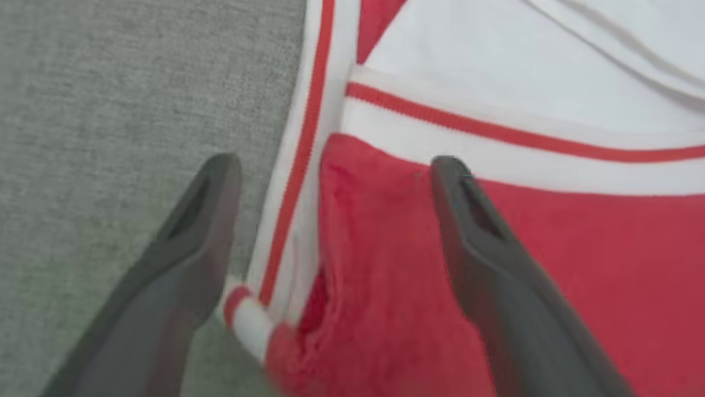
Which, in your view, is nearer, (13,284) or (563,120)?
(13,284)

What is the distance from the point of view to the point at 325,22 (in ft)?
0.445

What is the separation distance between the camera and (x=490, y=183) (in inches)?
5.36

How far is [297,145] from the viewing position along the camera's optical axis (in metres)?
0.130

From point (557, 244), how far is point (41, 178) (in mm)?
135

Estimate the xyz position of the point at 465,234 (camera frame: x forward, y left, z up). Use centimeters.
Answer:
(8.5, -1.9, -0.6)

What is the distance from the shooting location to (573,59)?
14.3 centimetres

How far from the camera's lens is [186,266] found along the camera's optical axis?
7.8 centimetres

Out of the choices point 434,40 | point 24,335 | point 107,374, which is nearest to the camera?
point 107,374

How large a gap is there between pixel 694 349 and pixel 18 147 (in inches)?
7.34

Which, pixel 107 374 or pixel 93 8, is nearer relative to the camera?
pixel 107 374

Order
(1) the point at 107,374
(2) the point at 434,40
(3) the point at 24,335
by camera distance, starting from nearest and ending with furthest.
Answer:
(1) the point at 107,374 < (3) the point at 24,335 < (2) the point at 434,40

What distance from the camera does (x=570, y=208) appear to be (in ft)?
0.458

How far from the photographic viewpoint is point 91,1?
5.20 inches

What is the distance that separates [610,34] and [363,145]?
8.3 centimetres

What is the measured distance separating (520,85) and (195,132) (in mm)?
91

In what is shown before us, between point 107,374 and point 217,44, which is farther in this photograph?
point 217,44

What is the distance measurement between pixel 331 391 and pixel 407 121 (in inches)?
2.74

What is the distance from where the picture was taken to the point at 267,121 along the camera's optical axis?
132 mm

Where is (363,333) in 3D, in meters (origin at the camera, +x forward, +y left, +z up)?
(0.124, -0.003, -0.032)

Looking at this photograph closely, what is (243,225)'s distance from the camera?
0.128 meters

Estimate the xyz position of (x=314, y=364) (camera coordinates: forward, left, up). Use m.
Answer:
(0.119, 0.008, -0.037)

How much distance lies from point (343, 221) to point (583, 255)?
0.067 metres
